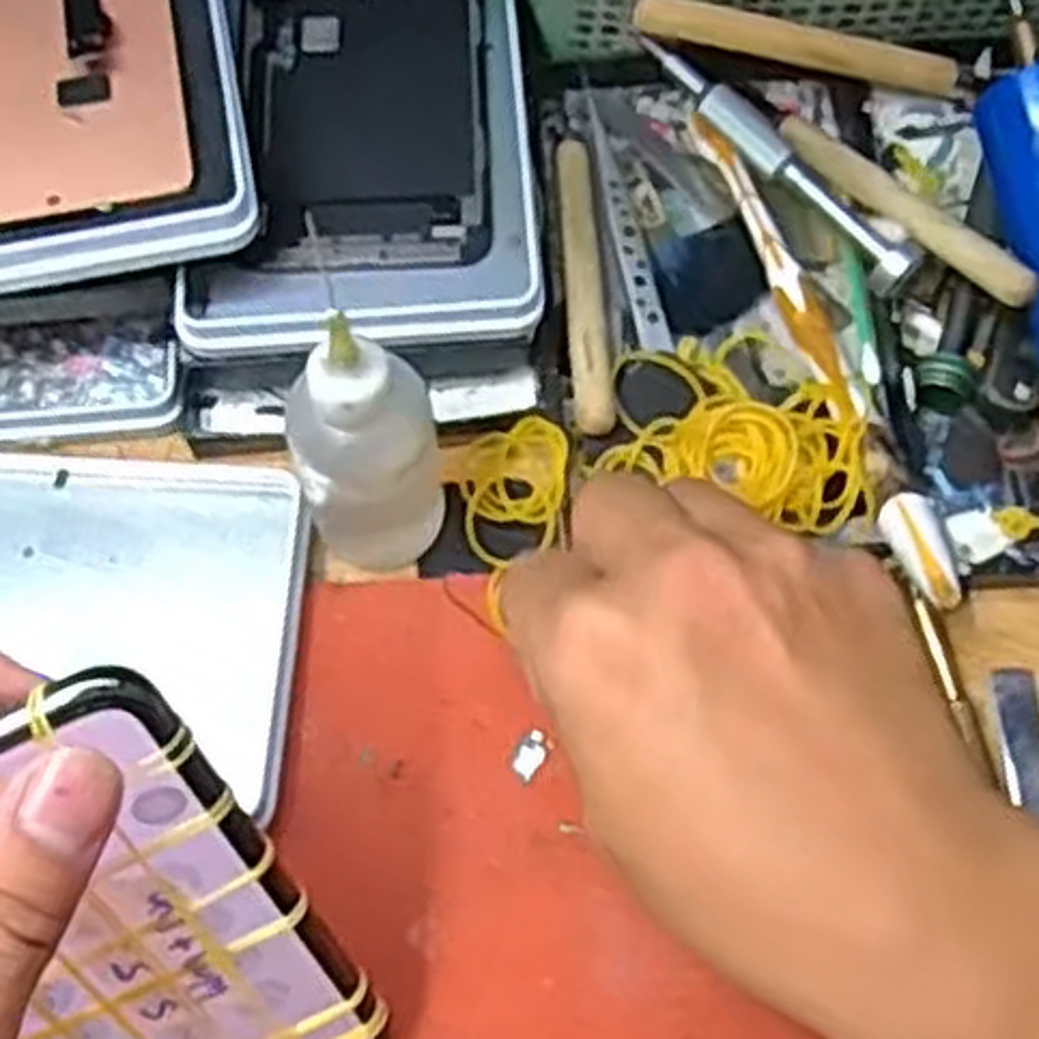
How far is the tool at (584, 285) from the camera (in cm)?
41.9
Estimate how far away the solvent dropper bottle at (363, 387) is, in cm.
34.7
